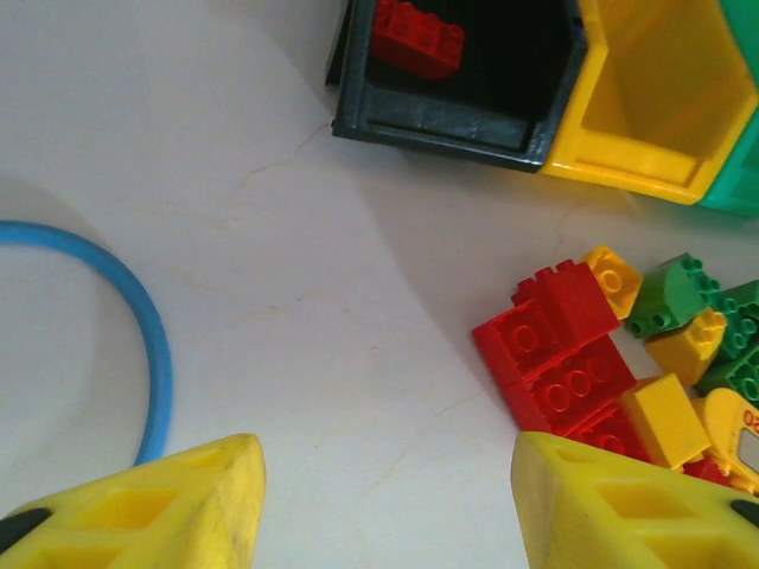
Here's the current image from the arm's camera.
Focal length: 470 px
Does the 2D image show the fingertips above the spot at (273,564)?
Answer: Yes.
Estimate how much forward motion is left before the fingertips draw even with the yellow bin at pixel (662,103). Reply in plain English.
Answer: The axial distance from the jaws to the yellow bin at pixel (662,103) is 27.3 cm.
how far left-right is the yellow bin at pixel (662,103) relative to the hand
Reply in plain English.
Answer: To be in line with the yellow bin at pixel (662,103), the fingertips should slide 19.1 cm to the right.
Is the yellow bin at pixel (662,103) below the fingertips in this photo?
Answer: No.
